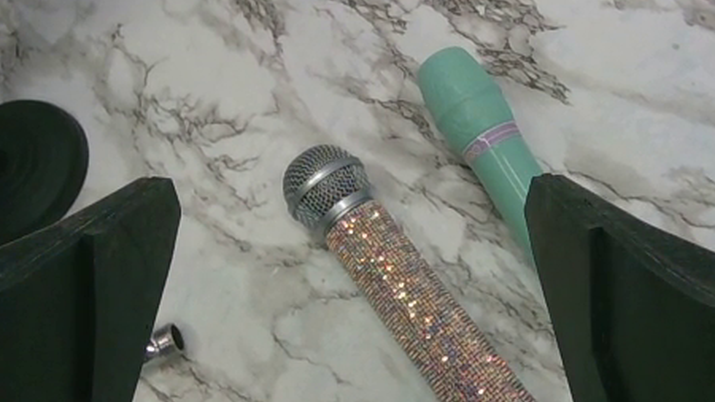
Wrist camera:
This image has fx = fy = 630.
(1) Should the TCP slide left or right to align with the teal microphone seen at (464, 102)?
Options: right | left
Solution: right
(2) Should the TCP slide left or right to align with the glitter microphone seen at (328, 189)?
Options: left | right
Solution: left
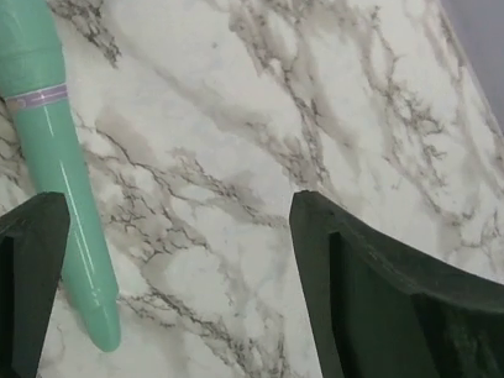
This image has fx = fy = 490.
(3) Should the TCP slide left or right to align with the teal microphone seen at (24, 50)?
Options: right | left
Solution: left
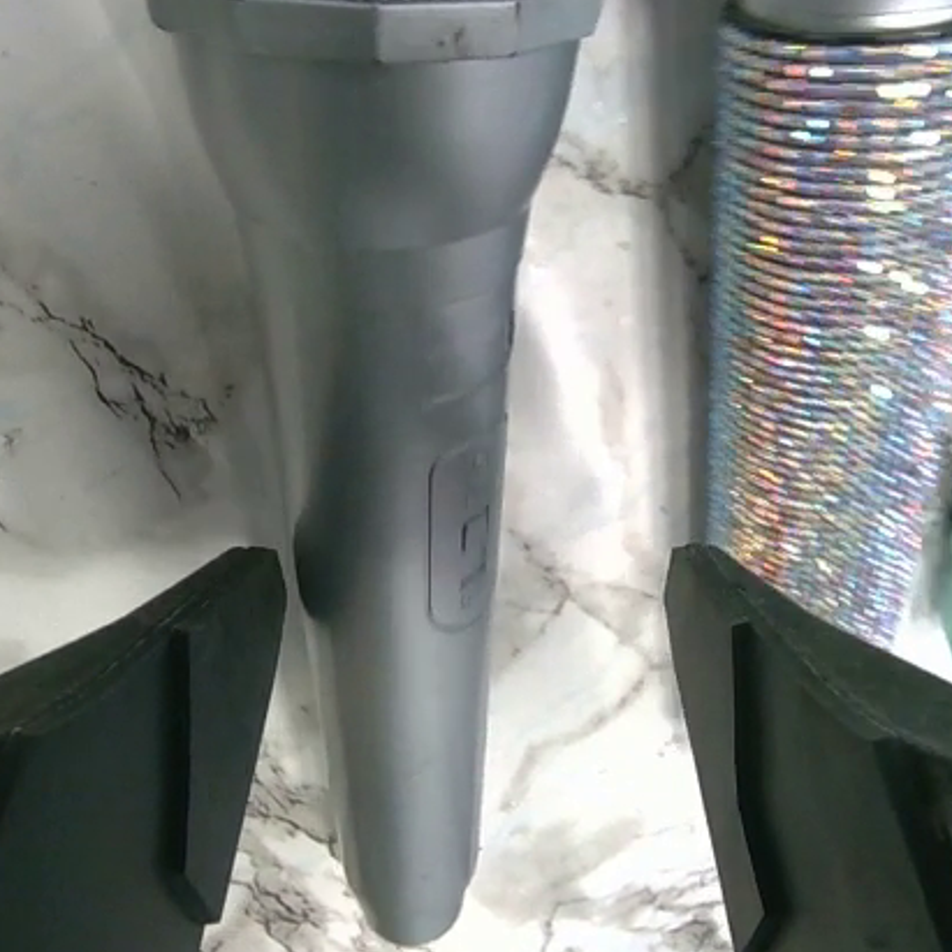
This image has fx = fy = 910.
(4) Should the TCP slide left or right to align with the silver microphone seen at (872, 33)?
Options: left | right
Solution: right
